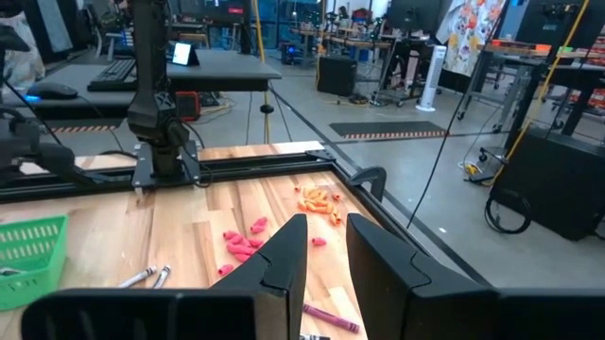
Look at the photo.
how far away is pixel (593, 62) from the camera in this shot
234.0 centimeters.

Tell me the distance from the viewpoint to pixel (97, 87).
93.9 centimeters.

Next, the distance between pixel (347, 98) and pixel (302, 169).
417.7 centimeters.

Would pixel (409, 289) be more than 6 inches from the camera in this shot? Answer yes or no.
No.

